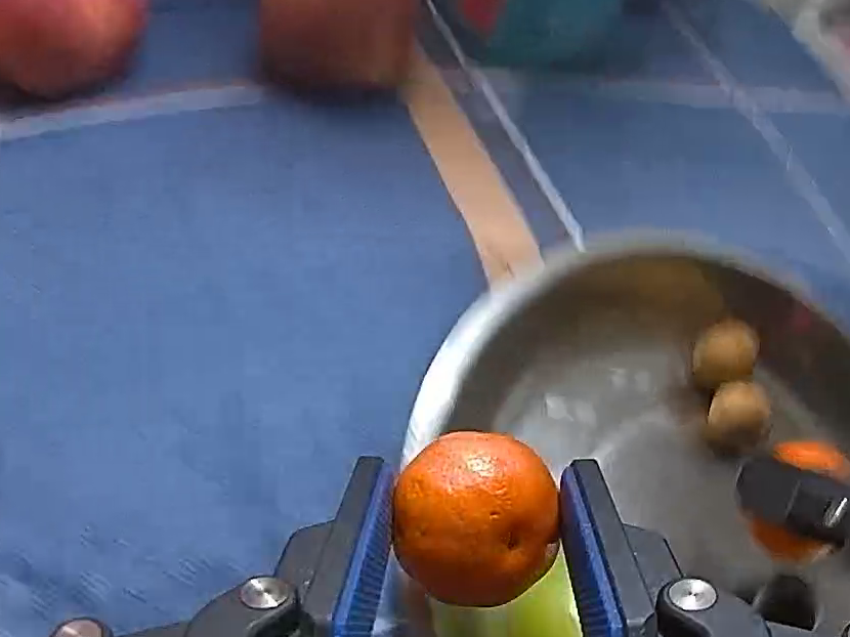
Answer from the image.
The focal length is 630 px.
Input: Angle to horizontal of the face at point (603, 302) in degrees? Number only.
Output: 51
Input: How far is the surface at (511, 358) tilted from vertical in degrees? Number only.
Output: 35
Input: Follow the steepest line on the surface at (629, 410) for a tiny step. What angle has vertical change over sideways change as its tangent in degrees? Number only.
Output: 5
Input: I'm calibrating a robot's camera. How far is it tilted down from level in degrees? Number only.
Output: 56
